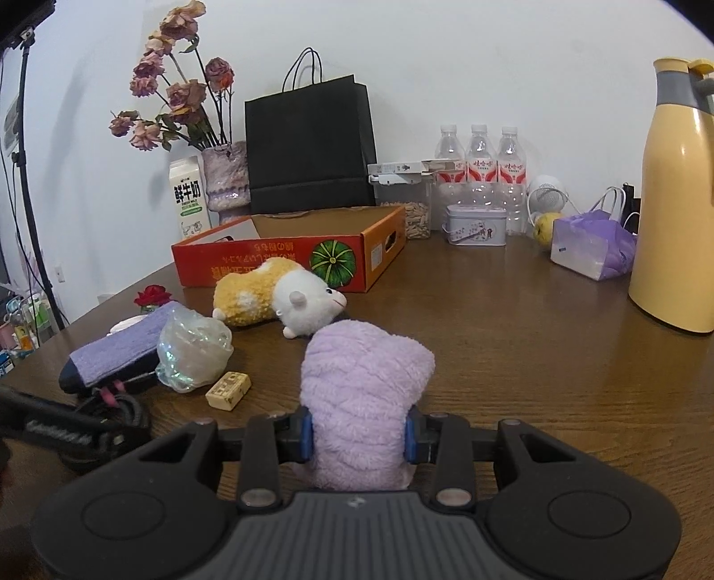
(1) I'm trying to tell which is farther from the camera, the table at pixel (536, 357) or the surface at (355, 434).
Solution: table at pixel (536, 357)
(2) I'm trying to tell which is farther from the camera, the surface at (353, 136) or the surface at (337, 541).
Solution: surface at (353, 136)
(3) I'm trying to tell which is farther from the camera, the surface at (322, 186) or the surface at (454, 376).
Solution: surface at (322, 186)
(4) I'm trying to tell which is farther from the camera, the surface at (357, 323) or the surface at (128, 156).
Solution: surface at (128, 156)
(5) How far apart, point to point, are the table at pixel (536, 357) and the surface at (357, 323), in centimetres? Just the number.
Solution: 18.4
